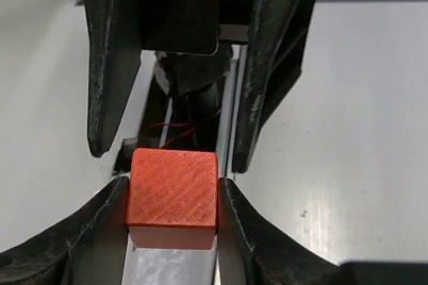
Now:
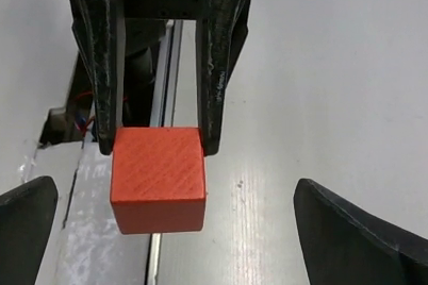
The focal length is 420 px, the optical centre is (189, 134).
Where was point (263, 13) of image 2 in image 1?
[327, 44]
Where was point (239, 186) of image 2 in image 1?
[302, 216]
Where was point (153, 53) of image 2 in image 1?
[219, 87]
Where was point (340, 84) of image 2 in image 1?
[408, 114]
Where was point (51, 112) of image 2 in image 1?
[124, 142]
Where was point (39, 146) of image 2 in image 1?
[114, 173]
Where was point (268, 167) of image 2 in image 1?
[333, 198]
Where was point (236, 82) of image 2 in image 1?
[300, 113]
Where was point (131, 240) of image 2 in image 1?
[196, 265]
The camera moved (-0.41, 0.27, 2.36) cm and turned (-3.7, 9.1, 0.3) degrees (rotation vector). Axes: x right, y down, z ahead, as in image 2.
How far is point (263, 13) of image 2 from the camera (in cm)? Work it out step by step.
In image 1: (327, 44)
Lens distortion: small
Corrected for the turn = (327, 44) rotated by (3.7, -9.1, -0.3) degrees = (257, 19)
Parallax in x = 257 − 263 = -6 px, too small to triangulate
Depth ≈ 62.7 cm
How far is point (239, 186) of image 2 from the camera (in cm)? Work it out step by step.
In image 1: (302, 216)
Lens distortion: small
Corrected for the turn = (302, 216) rotated by (3.7, -9.1, -0.3) degrees = (232, 186)
Parallax in x = 232 − 239 = -7 px, too small to triangulate
Depth ≈ 47.3 cm
